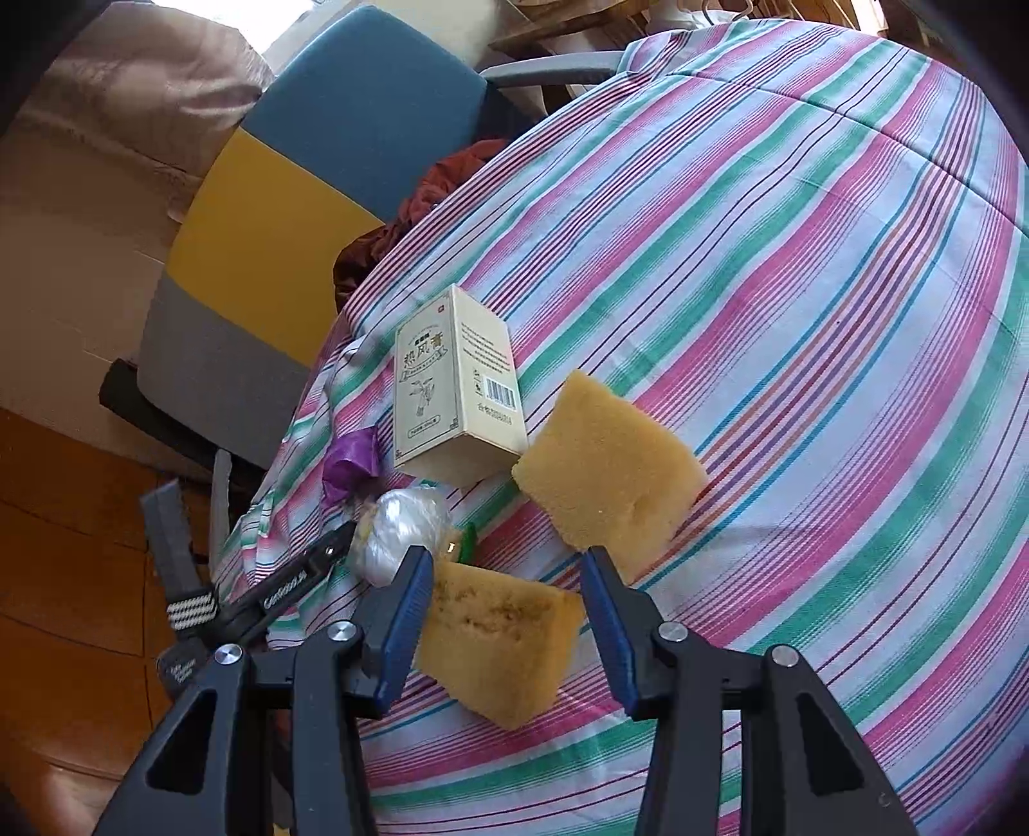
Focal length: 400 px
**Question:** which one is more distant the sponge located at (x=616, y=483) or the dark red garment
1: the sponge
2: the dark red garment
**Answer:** 2

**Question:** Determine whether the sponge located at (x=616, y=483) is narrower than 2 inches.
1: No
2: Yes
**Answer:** 1

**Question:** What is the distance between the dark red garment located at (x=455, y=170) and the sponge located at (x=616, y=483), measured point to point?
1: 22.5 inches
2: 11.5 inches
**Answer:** 1

